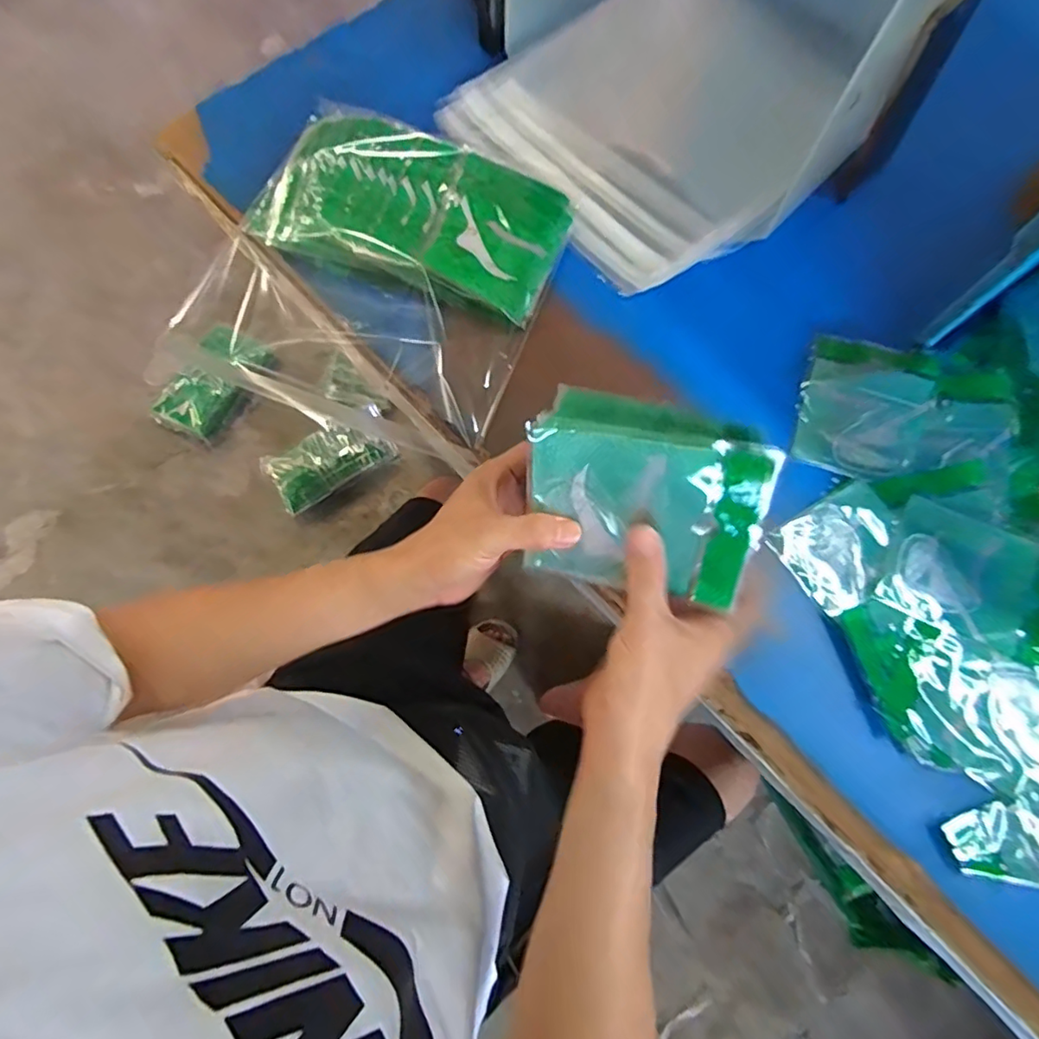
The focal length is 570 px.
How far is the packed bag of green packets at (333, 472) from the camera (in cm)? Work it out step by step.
Opposite edges: (285, 507), (392, 444)
Real span ≈ 28.0 cm
Span in the image = √((392 - 285)² + (507 - 444)²) = 124 px
Depth = focal length × real span / span in the image = 570 × 28.0 / 124 = 128.7 cm
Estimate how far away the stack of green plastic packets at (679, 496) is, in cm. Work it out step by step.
Opposite edges: (526, 433), (774, 491)
Real span ≈ 15.3 cm
Span in the image = √((774 - 526)² + (491 - 433)²) = 255 px
Depth = focal length × real span / span in the image = 570 × 15.3 / 255 = 34.2 cm
